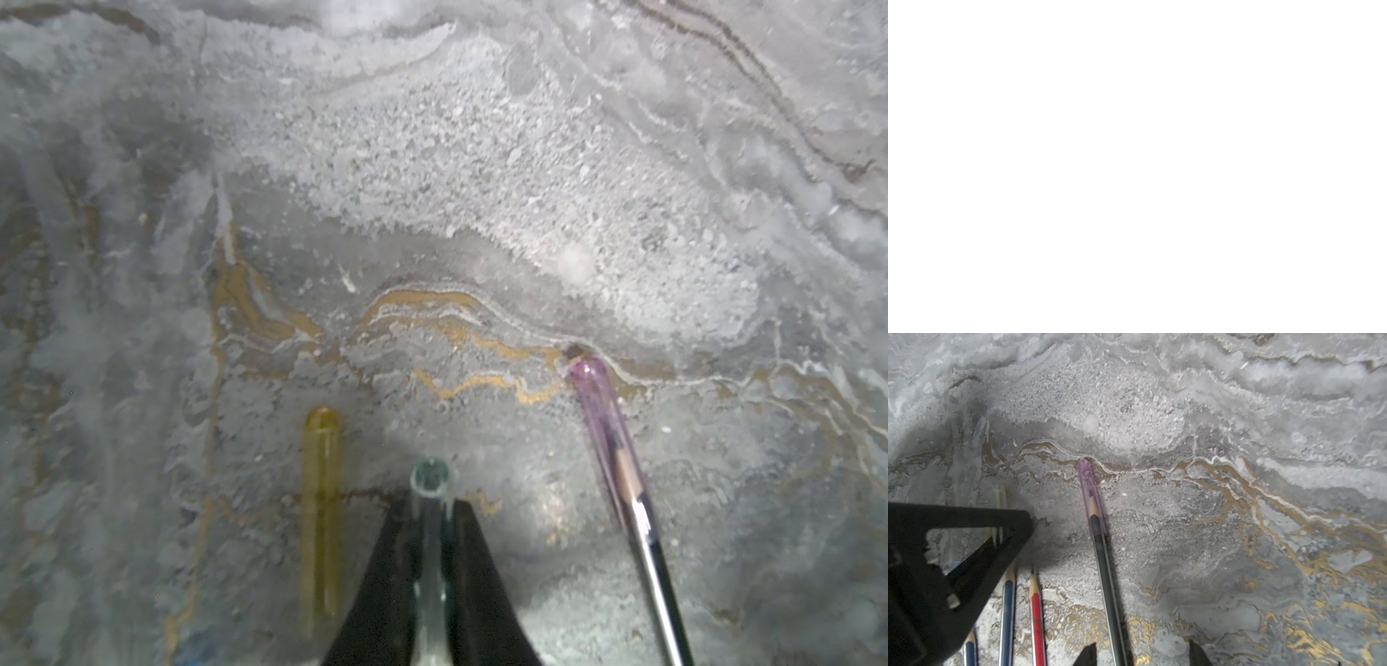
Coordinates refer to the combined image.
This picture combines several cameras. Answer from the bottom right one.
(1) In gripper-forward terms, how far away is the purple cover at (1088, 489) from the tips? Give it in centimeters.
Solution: approx. 8.7 centimeters
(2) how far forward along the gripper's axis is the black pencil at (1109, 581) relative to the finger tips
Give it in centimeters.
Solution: approx. 4.9 centimeters
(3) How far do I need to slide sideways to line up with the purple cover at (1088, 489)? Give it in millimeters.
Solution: 38 millimeters left
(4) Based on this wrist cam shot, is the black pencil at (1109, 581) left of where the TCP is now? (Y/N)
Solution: Y
